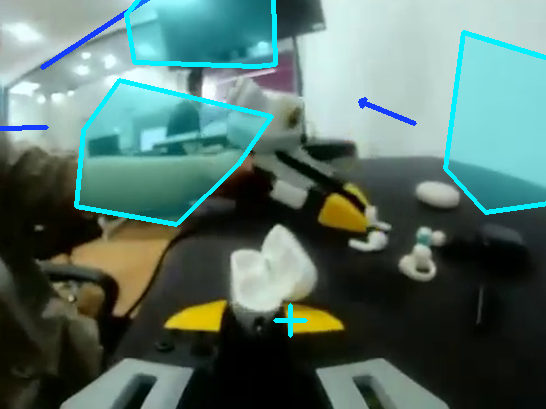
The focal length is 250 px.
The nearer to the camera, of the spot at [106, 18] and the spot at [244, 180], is the spot at [244, 180].
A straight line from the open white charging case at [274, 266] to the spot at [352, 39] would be 1342 millimeters long.
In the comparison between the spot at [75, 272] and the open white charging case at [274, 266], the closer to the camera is the open white charging case at [274, 266].
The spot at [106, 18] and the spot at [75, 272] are 3037 millimeters apart.
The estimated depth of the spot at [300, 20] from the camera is 529 millimeters.
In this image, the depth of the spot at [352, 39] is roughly 1032 millimeters.
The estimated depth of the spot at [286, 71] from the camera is 668 millimeters.
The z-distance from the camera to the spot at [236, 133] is 250 millimeters.
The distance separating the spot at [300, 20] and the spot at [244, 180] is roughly 546 millimeters.
